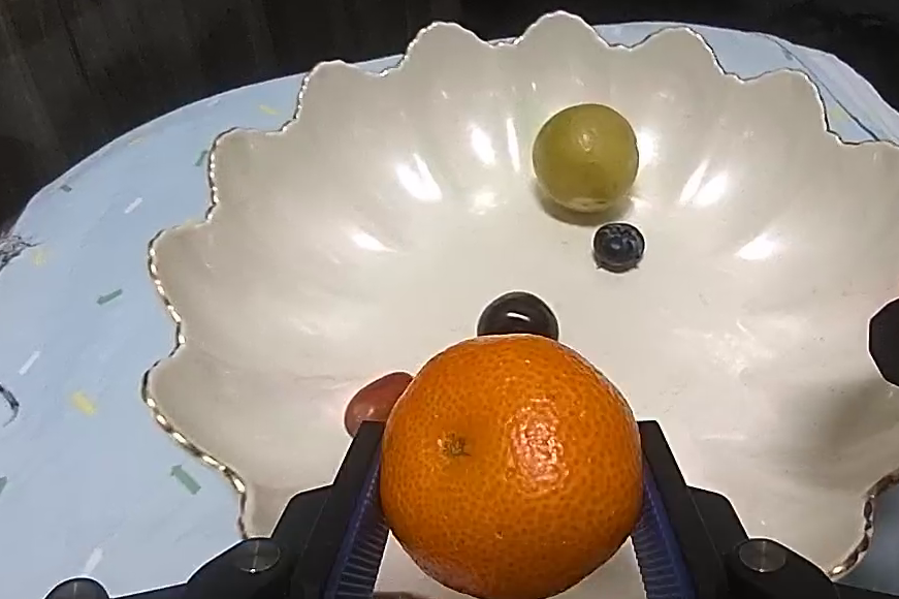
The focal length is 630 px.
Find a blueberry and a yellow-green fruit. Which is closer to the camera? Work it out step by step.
Blueberry: pixel (517, 311), depth: about 22.4 cm
Yellow-green fruit: pixel (586, 157), depth: about 26.4 cm
Comparison: 22.4 < 26.4
Closer to the camera: blueberry
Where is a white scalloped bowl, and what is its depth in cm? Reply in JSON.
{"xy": [357, 241], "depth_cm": 27.6}
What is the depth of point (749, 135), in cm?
27.7
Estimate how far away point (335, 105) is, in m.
0.28
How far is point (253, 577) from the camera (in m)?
0.07
